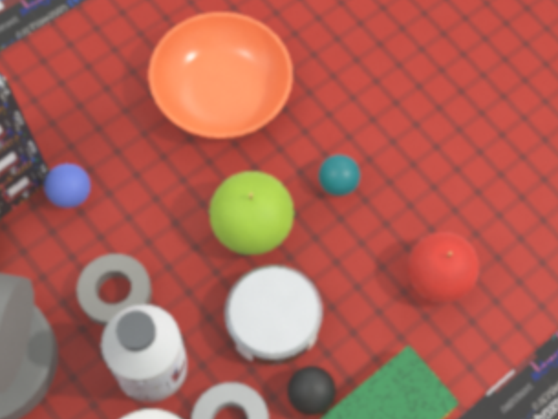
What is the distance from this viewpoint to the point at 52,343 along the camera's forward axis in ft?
3.061

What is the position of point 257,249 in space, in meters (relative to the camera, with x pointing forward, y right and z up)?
(0.956, -0.019, -0.036)

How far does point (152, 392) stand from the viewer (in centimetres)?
91.3

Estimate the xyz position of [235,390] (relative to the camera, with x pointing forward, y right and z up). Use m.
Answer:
(0.931, -0.037, -0.157)

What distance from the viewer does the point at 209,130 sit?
1.028 meters

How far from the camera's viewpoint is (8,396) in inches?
35.92

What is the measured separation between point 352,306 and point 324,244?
0.215 ft

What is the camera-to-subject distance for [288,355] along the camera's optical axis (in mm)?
930

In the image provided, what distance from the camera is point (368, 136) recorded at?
1.043 m

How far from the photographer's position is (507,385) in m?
1.677

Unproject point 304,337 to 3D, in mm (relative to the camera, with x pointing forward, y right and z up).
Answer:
(932, 23, -112)

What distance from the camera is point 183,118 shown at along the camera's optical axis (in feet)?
3.387

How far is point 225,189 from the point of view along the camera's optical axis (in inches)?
37.56
